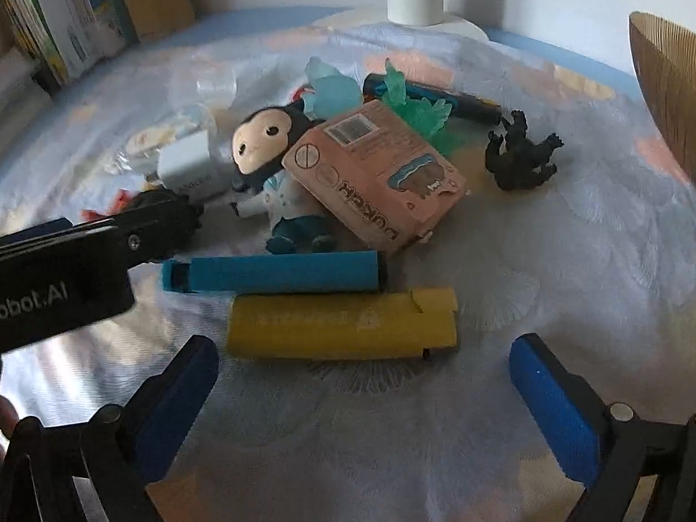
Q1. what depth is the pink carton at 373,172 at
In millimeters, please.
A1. 128 millimeters or so.

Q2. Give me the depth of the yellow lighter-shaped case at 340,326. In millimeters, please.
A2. It's roughly 113 millimeters from the lens.

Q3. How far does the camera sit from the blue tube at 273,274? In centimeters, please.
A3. That's 11 centimeters.

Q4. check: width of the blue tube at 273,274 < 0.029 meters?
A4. Yes.

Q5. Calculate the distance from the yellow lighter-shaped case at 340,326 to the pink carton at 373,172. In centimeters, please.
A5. Roughly 6 centimeters in a straight line.

